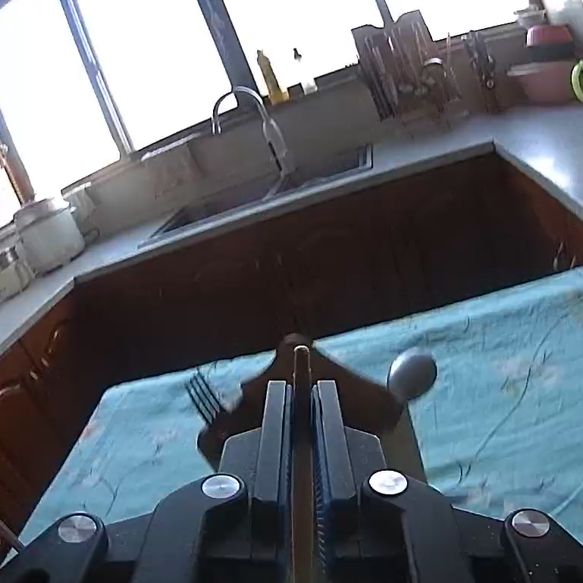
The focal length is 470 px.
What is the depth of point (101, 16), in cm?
182.2
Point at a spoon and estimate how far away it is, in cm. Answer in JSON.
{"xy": [412, 370], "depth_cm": 28.4}
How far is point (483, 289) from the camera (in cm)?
130.6
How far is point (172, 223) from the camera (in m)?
1.661
